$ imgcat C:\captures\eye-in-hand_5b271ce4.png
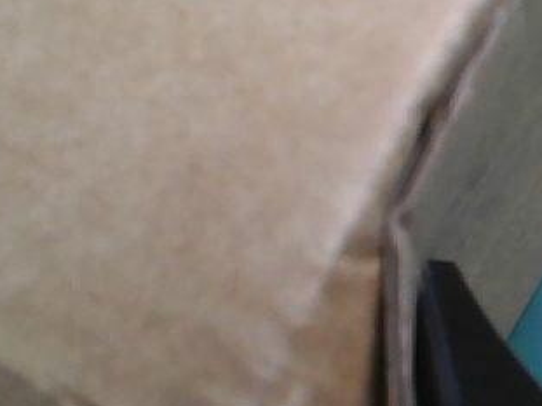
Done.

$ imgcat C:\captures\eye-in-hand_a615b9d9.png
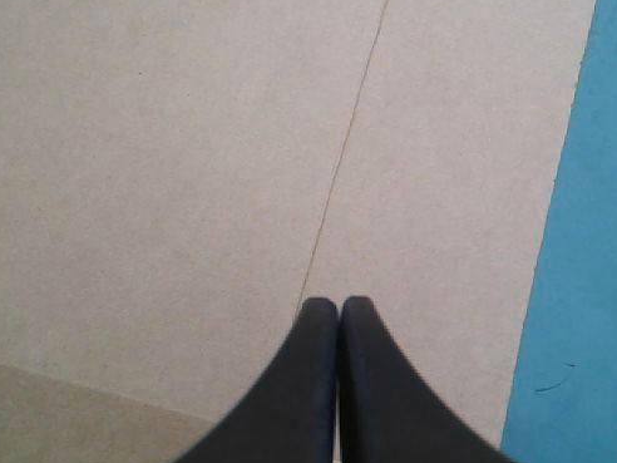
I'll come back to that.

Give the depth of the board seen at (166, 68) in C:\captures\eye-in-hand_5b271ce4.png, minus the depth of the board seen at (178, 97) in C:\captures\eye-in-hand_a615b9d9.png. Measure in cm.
-19.7cm.
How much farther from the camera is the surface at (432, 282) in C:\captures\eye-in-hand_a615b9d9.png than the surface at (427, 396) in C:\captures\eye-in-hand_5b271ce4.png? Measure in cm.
19.6cm.
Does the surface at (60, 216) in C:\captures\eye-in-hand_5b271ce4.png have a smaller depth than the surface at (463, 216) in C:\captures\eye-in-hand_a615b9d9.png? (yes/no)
Yes.
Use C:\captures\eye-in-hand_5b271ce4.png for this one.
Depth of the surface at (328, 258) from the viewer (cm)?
8.5cm.
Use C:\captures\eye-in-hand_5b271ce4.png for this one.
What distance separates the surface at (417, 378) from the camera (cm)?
9.3cm.
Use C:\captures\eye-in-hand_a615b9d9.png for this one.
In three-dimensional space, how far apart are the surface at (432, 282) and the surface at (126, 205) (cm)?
14.3cm.
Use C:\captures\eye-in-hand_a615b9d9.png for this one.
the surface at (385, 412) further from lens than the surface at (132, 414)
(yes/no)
No.
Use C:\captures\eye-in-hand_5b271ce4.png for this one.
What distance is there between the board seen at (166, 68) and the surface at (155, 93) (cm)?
0.3cm.
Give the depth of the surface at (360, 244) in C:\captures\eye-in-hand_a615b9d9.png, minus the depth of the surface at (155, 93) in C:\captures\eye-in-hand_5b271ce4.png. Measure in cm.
19.4cm.
